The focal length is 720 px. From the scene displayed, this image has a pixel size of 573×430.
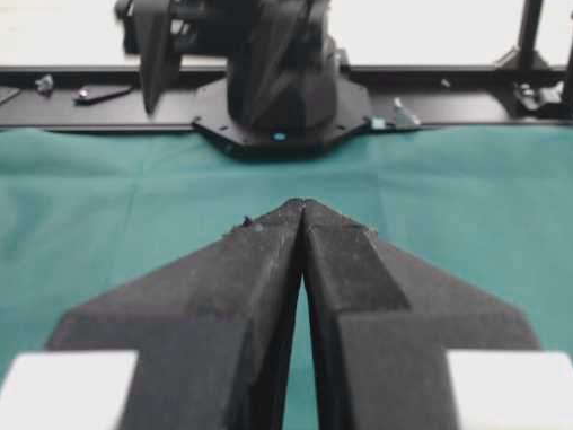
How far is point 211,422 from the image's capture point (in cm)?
5.3

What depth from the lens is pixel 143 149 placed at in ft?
2.148

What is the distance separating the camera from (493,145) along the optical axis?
667mm

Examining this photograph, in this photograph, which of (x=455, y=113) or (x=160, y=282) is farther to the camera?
(x=455, y=113)

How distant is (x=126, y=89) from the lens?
748mm

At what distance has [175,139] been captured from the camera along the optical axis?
0.672 meters

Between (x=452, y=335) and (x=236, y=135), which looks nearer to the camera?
(x=452, y=335)

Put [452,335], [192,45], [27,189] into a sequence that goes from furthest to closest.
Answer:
[27,189], [192,45], [452,335]

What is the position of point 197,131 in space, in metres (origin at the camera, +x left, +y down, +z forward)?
(0.083, -0.078, 0.672)

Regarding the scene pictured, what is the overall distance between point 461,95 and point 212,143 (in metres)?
0.289

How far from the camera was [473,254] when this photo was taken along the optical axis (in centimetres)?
54.6

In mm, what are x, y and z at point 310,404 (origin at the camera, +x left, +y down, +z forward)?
(-15, 116, 443)

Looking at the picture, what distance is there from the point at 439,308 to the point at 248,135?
587 millimetres

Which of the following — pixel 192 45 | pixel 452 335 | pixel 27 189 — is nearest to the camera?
pixel 452 335

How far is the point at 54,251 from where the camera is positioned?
1.767ft

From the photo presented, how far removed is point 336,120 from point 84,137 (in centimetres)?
23.6

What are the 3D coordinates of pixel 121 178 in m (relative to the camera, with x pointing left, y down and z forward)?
(0.142, -0.031, 0.616)

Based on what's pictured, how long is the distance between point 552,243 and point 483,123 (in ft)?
0.632

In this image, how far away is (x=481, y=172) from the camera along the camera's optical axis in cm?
63.5

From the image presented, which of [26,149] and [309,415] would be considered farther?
[26,149]

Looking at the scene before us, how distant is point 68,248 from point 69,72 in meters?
0.293

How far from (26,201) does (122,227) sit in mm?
90

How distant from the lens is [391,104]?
0.746 m
